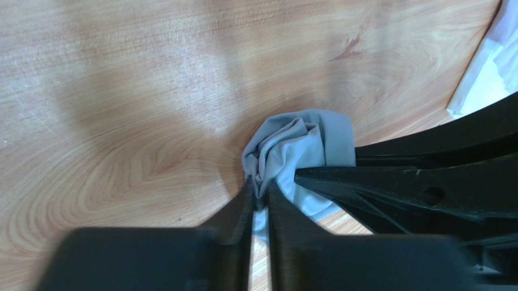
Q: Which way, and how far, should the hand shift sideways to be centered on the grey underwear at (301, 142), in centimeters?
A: right by 2.2
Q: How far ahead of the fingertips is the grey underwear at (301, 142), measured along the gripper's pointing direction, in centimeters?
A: 1.3
